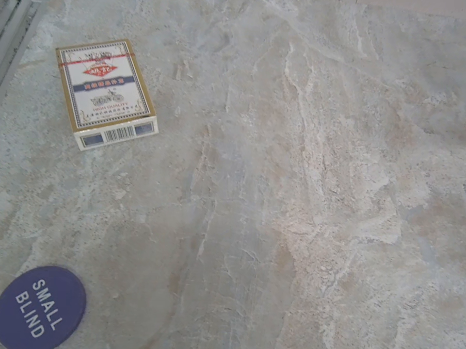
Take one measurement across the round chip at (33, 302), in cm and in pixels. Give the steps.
True size ≈ 4.7 cm
Endpoints: (15, 279), (63, 341)
Size in the image = √((63 - 15)² + (341 - 279)²) = 78 px
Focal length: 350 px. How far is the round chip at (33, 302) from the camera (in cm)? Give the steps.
Depth = focal length · true size / size in the image = 350 · 4.7 / 78 = 21.1 cm
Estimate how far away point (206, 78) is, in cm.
31.4
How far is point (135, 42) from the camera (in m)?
0.325
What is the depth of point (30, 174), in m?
0.242
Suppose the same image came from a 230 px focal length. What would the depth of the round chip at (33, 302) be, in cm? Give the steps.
Depth = focal length · true size / size in the image = 230 · 4.7 / 78 = 13.9 cm
